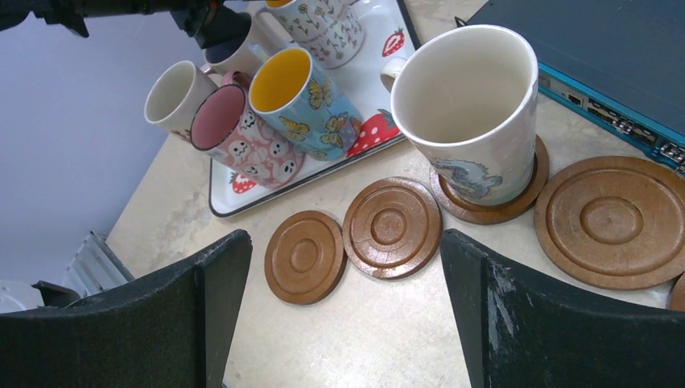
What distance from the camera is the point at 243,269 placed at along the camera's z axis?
0.14m

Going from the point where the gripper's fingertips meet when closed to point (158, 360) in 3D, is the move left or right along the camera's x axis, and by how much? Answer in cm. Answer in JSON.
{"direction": "left", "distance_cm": 4.1}

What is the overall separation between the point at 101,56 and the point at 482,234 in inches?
26.58

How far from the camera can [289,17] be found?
16.46 inches

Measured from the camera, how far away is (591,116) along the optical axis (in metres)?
0.31

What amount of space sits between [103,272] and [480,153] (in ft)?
2.18

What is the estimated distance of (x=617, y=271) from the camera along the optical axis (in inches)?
10.26

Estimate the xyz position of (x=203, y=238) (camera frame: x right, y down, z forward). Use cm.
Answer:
(-21.7, 5.8, 52.1)

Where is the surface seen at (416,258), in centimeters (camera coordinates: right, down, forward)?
(6.5, 5.6, 33.9)

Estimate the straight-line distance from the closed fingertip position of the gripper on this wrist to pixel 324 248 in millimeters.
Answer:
251

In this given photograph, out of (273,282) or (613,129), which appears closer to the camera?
(613,129)

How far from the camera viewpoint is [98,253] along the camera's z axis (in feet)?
2.11

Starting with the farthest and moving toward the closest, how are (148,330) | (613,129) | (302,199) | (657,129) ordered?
(302,199) > (613,129) > (657,129) > (148,330)

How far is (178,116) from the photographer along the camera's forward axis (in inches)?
16.18

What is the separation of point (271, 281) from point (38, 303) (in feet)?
0.84

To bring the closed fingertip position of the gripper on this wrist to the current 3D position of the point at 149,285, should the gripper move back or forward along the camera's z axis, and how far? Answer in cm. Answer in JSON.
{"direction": "back", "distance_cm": 6.3}

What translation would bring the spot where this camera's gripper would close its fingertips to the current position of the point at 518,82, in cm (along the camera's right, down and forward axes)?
(11.5, -9.4, 8.4)

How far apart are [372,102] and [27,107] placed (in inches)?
21.67

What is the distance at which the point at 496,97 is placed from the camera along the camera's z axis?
26.2 centimetres

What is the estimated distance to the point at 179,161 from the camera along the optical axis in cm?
63.0

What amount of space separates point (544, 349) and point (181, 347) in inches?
3.34

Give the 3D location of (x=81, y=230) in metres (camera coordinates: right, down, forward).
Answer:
(-0.514, 0.059, 0.665)

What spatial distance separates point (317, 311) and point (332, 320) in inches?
0.87

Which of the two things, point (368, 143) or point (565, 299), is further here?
point (368, 143)

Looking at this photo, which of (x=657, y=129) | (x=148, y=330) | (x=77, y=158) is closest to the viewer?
(x=148, y=330)

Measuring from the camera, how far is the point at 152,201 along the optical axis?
628 mm
